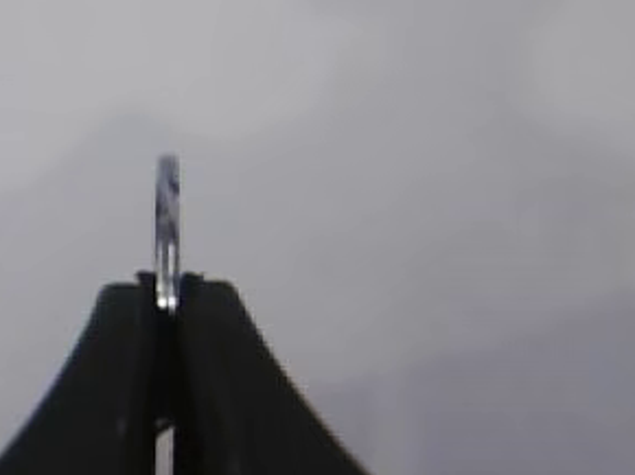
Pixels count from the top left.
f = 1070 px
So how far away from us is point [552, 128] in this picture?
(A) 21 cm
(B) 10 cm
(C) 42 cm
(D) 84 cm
(C)
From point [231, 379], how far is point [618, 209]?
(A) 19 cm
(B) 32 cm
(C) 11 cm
(B)
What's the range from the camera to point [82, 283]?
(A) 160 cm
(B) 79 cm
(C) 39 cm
(C)
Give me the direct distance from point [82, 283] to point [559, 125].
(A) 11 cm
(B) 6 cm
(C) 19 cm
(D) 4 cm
(C)
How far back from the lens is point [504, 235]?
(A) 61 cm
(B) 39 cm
(B)
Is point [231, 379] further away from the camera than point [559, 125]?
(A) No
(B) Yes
(A)
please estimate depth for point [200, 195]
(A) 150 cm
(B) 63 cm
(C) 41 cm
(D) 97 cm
(C)
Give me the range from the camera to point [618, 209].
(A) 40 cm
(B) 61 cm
(A)
